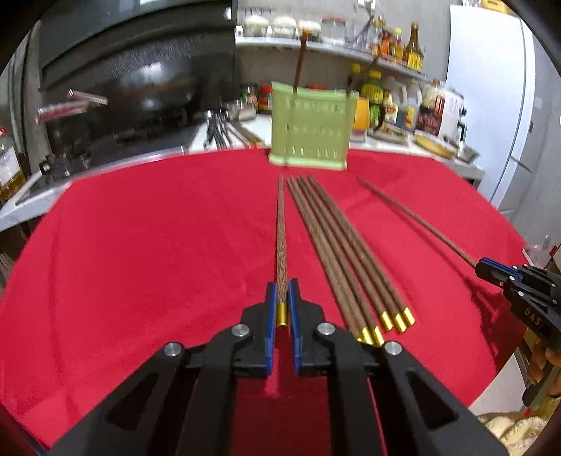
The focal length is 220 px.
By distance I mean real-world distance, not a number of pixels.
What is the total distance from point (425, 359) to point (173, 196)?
0.339 meters

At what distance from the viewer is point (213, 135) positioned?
0.493 metres

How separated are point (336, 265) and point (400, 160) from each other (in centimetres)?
40.0

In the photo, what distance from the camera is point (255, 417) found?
0.099 metres

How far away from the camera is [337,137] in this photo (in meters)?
0.324

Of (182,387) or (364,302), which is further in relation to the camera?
(364,302)

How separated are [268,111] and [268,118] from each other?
36mm

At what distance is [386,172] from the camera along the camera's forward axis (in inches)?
14.59

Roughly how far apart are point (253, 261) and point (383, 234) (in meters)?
0.152

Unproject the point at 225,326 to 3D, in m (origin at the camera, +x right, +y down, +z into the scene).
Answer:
(-0.040, 0.067, 0.148)

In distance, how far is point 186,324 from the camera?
0.474 ft

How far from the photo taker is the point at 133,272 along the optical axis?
0.174 meters

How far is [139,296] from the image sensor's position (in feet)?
0.513

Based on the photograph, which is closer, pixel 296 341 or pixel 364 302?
pixel 296 341

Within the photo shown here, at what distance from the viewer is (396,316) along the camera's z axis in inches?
5.92

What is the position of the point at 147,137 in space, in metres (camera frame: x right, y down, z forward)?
(-0.376, -0.281, 0.484)

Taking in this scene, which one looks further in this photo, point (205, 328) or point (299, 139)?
point (299, 139)

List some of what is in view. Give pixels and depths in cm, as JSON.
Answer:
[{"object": "brown chopstick", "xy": [281, 228], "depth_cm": 22.1}, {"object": "red cloth", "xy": [158, 246], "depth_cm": 20.3}, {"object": "green holder", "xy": [310, 132], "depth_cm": 32.0}]
